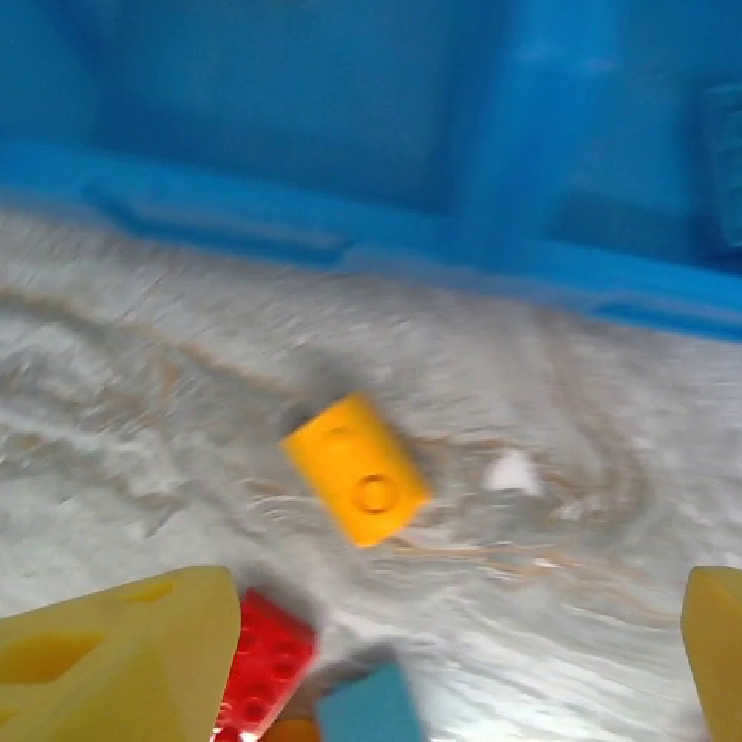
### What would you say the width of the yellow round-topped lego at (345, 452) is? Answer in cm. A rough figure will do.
Looks like 3 cm.

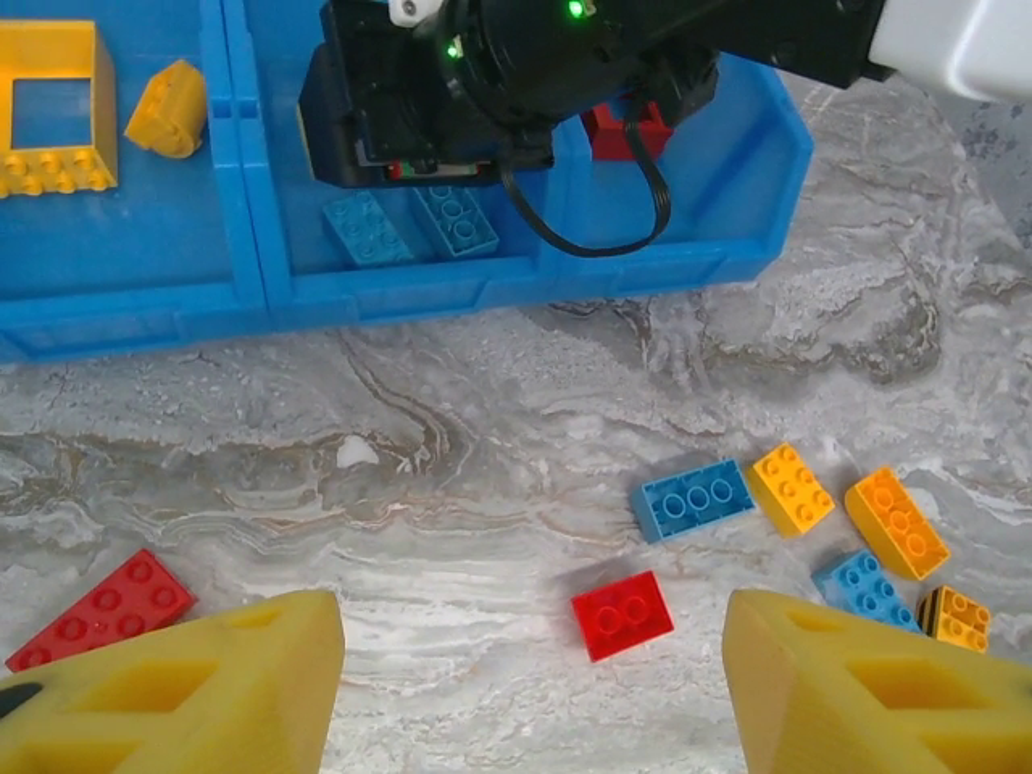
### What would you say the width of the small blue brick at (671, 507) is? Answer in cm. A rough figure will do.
Looks like 3 cm.

